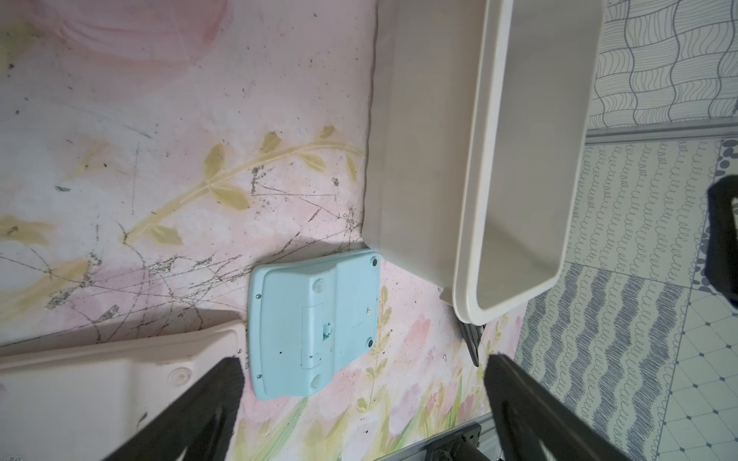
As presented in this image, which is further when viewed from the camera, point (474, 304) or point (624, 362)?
point (624, 362)

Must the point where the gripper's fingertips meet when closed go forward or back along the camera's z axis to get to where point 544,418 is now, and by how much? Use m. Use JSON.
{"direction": "back", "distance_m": 0.027}

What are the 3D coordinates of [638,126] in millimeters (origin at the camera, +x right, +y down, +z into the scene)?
(698, -234, 657)

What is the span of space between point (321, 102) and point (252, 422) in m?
0.29

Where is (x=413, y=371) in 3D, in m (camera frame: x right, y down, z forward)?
(0.076, 0.211, 0.397)

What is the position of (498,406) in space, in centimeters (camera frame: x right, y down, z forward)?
(4.7, 5.9, 9.0)

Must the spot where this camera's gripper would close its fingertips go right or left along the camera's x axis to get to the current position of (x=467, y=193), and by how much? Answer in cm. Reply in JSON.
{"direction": "right", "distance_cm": 6.5}

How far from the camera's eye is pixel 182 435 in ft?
0.22

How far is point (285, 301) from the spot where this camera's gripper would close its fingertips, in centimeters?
14.3

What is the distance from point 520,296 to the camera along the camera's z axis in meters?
0.23

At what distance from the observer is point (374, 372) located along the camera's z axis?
13.46 inches

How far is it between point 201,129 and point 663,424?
3.022 ft

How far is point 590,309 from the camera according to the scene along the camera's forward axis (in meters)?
0.66

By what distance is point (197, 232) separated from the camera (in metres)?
0.20

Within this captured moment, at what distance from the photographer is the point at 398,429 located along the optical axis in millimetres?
393

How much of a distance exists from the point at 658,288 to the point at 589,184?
11.08 inches

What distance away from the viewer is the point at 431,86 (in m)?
0.20

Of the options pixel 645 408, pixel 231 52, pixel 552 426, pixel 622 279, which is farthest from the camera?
pixel 622 279

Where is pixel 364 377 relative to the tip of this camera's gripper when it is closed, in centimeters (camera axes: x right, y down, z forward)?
(0.0, 13.3, 23.6)

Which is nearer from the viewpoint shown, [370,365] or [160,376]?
[160,376]

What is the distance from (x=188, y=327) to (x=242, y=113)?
16.0 centimetres

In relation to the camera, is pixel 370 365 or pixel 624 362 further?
pixel 624 362

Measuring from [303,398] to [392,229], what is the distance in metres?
0.20

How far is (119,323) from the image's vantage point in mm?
174

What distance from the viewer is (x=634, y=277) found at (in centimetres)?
61.3

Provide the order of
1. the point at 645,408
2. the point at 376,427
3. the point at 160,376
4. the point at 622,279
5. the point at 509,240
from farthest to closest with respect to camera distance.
1. the point at 622,279
2. the point at 645,408
3. the point at 376,427
4. the point at 509,240
5. the point at 160,376

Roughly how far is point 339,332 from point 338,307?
1.07 inches
